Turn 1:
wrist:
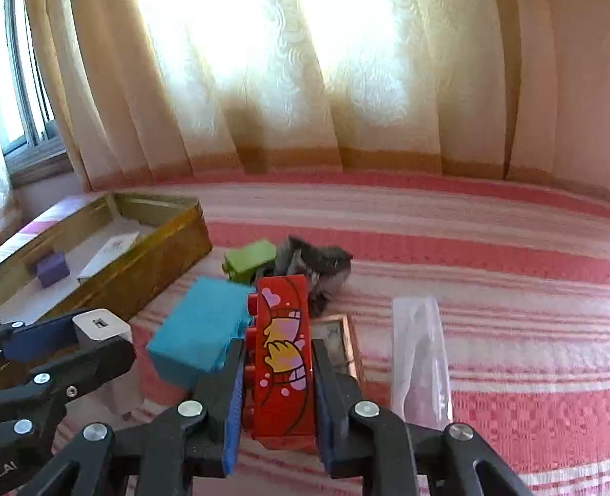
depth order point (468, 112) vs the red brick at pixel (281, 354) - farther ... point (468, 112)
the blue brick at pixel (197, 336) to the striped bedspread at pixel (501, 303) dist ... 22 cm
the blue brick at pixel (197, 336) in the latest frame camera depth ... 15 cm
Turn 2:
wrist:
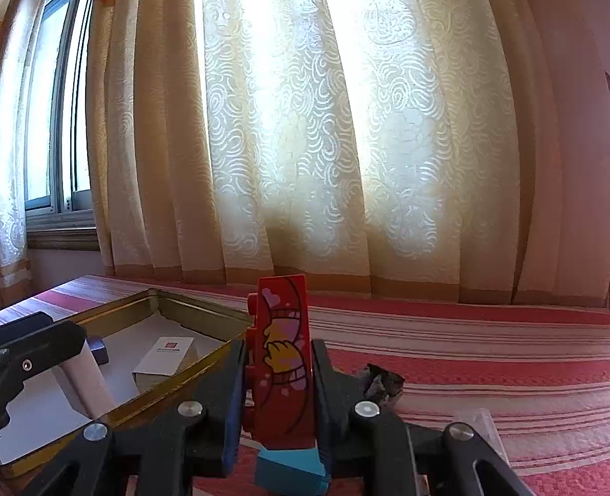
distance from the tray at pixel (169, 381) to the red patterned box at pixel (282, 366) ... 15 cm
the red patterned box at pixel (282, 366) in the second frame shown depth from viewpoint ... 10 cm
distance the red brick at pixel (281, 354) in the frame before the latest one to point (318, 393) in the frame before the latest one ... 2 cm
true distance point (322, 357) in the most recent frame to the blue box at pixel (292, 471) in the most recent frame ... 9 cm
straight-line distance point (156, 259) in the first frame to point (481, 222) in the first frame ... 33 cm
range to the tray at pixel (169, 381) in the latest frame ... 20 cm
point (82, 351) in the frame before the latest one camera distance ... 10 cm
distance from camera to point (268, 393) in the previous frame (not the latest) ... 9 cm
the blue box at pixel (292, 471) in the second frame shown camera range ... 14 cm
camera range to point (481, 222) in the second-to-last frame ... 31 cm
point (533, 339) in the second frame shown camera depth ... 34 cm
